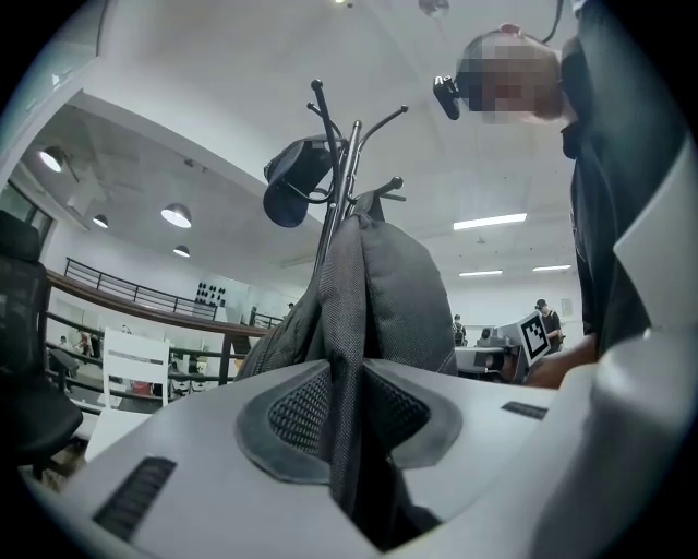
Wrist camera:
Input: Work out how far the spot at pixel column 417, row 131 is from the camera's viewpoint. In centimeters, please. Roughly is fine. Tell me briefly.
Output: The camera is separated from the spot at pixel column 417, row 131 by 174 cm.
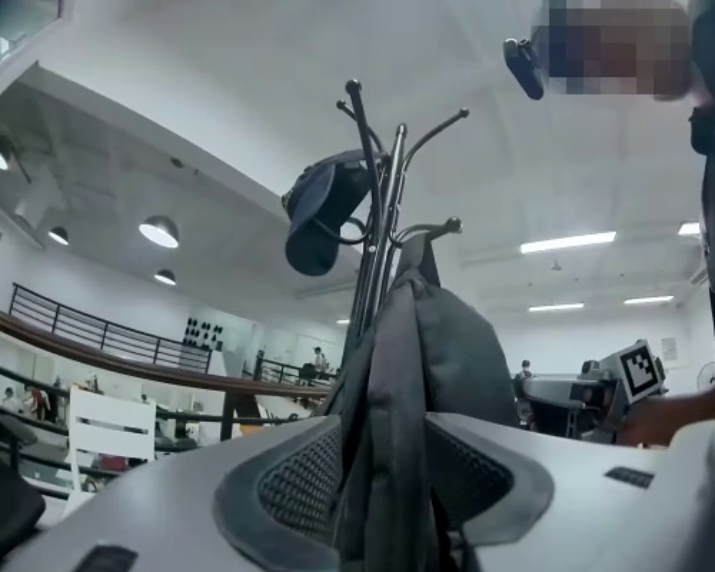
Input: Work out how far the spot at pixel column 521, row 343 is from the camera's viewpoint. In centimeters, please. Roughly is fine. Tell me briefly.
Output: The camera is separated from the spot at pixel column 521, row 343 by 484 cm.
